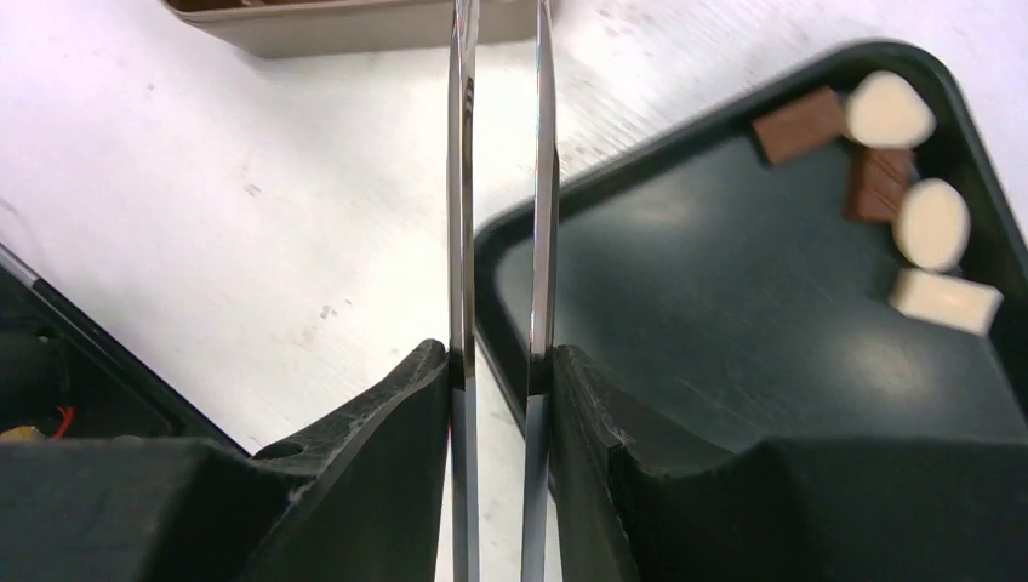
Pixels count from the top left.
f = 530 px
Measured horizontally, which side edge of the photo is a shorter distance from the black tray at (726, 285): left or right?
right
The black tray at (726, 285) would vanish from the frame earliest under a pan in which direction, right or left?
left
